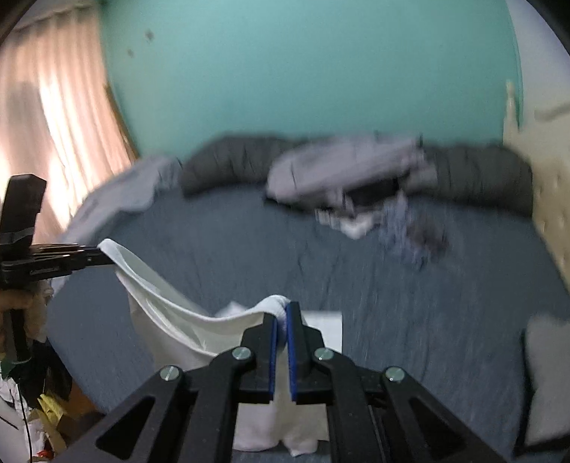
<question>Depth to the surface at [239, 75], please.
(A) 1.119 m
(B) 0.307 m
(C) 2.137 m
(D) 0.586 m</question>
<answer>(A)</answer>
<question>From where this photo was taken, how far away is the white garment located at [176, 322]?
(A) 0.084 m
(B) 0.147 m</question>
<answer>(B)</answer>
<question>Tell me the distance from the camera to the bed located at [430, 310].
(A) 0.288 m
(B) 0.453 m
(C) 0.183 m</question>
<answer>(B)</answer>
<question>How much extra depth does the surface at [226, 111] have over the surface at [421, 222]?
(A) 0.685 m
(B) 0.478 m
(C) 0.981 m</question>
<answer>(A)</answer>
<question>Please report the distance between the lens and the surface at [199, 213].
(A) 0.520 m
(B) 1.010 m</question>
<answer>(B)</answer>
<question>How far away does the surface at [85, 205] sit from the point where this was shot?
(A) 6.828 m
(B) 1.109 m
(C) 2.033 m
(D) 3.726 m</question>
<answer>(B)</answer>
